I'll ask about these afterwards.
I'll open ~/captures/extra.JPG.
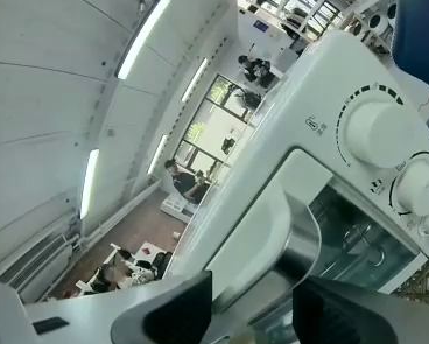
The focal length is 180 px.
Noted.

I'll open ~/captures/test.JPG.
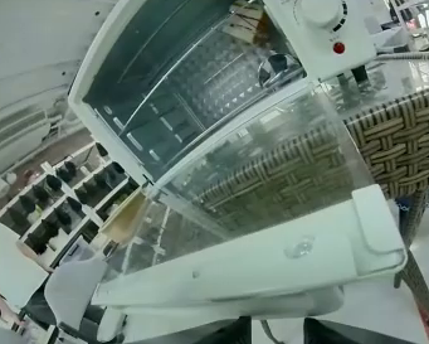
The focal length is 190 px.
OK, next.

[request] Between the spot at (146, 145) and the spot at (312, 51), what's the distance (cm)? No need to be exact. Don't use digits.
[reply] Thirty-four centimetres
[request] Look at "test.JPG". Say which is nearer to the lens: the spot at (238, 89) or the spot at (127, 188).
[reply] The spot at (238, 89)
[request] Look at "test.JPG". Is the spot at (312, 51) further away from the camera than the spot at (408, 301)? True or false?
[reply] False
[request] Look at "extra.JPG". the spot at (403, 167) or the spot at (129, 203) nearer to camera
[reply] The spot at (403, 167)
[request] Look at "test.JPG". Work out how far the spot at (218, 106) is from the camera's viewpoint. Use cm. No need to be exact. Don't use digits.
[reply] Fifty-two centimetres
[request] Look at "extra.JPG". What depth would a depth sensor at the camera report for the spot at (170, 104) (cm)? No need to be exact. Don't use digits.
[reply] Four hundred twenty-seven centimetres
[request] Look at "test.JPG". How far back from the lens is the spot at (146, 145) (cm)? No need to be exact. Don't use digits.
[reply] Forty-one centimetres
